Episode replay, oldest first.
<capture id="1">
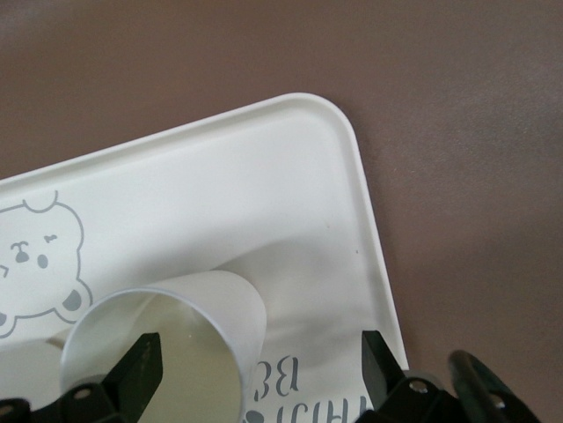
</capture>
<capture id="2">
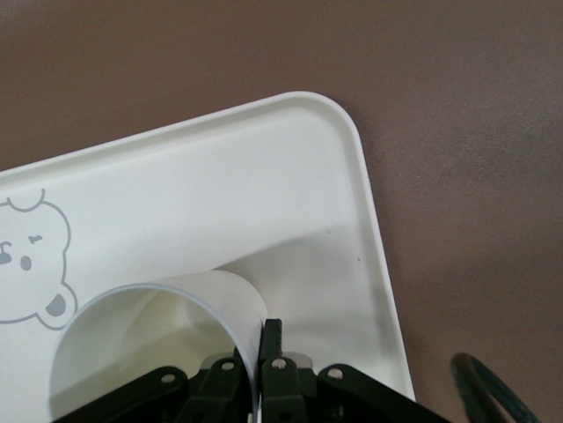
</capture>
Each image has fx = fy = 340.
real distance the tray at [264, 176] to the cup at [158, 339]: 0.105 m
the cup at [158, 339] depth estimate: 0.181 m
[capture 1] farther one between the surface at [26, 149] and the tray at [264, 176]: The surface at [26, 149]
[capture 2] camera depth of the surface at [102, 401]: 0.098 m
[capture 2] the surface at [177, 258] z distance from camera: 0.201 m
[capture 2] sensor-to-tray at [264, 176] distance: 0.191 m
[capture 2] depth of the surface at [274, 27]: 0.192 m
